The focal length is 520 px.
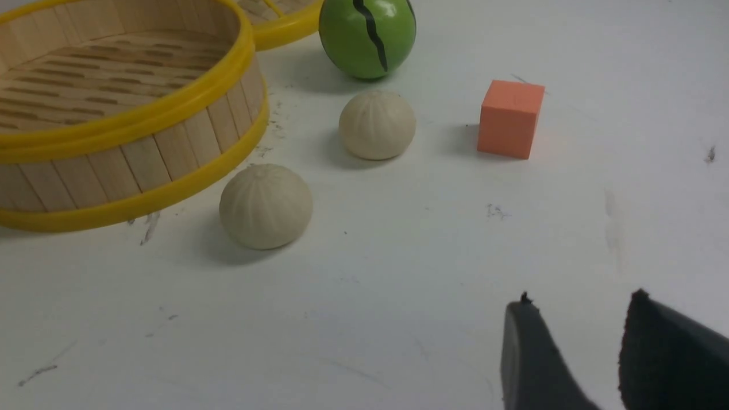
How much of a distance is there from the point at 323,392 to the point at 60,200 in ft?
0.64

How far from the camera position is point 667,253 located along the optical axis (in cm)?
27.3

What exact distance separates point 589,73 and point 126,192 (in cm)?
34.1

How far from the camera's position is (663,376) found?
0.320ft

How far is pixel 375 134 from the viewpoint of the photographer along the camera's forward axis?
1.081 feet

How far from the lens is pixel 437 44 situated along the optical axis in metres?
0.46

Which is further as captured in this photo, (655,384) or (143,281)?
(143,281)

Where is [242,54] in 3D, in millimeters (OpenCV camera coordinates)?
(-78, -96, 337)

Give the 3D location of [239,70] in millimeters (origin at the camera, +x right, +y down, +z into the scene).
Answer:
(-78, -85, 333)

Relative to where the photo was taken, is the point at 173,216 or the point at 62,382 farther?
the point at 173,216

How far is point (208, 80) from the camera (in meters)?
0.31

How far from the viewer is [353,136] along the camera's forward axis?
0.34m

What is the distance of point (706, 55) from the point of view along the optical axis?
41.1cm

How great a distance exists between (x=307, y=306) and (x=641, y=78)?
0.31 m

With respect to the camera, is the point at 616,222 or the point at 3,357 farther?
the point at 616,222

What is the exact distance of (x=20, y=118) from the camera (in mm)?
369

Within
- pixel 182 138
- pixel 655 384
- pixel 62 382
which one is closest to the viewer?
pixel 655 384

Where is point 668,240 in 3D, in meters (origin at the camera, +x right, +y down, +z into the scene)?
(0.164, 0.019, 0.279)

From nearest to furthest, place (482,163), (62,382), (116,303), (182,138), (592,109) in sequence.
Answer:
(62,382) < (116,303) < (182,138) < (482,163) < (592,109)

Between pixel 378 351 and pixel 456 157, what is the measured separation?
0.497 feet

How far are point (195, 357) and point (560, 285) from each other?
184mm

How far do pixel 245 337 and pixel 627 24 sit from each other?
1.370ft

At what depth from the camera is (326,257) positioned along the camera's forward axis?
290mm
